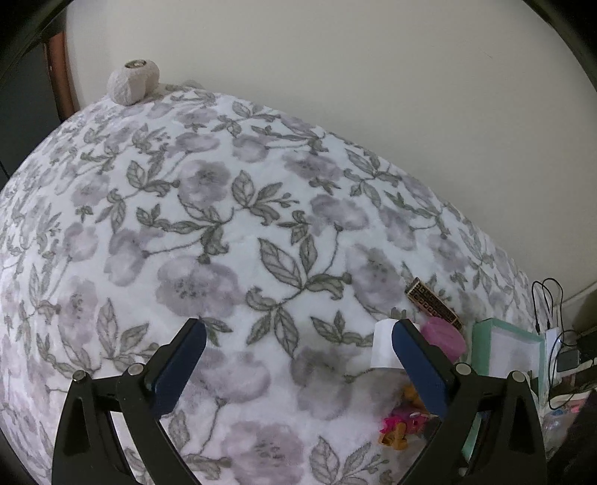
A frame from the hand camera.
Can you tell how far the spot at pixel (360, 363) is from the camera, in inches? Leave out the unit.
7.0
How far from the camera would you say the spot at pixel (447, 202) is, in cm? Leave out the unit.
30.7
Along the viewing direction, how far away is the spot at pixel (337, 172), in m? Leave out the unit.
0.277
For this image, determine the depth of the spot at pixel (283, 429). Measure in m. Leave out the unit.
0.140
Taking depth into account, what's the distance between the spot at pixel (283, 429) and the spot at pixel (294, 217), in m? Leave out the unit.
0.196
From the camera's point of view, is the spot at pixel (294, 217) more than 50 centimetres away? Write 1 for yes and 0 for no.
0
